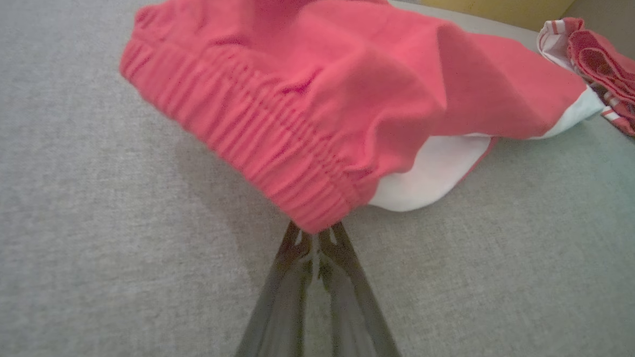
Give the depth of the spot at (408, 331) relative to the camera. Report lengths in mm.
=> Roughly 100 millimetres.
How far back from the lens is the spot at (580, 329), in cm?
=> 12.0 centimetres.
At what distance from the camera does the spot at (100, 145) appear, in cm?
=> Around 11.1 centimetres.
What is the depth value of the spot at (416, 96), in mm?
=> Depth: 81 millimetres.
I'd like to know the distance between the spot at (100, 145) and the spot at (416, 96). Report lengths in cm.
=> roughly 12.9 centimetres
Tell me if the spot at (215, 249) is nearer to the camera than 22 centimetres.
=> yes
